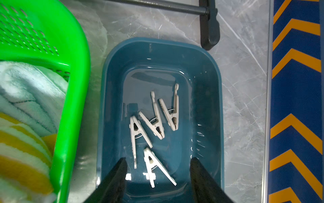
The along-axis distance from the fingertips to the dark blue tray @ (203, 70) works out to 13 centimeters.
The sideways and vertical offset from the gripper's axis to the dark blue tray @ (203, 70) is 7 centimeters right and 4 centimeters up.
